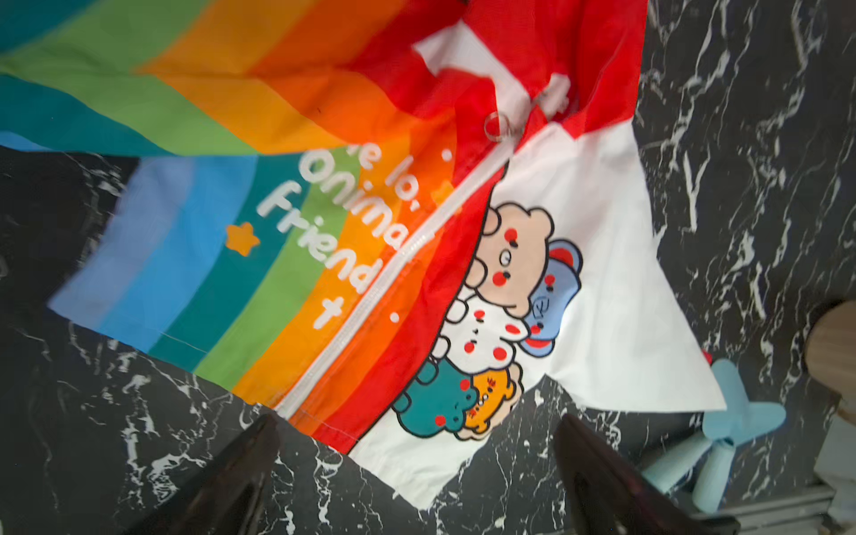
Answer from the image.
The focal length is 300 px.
**Question:** Checking: how far is the white zipper at pixel (500, 154) from my camera right now? Tell me briefly.
**Answer:** Around 240 mm.

**Question:** Is the tool tip left of the white zipper at pixel (500, 154)? True or false?
**Answer:** true

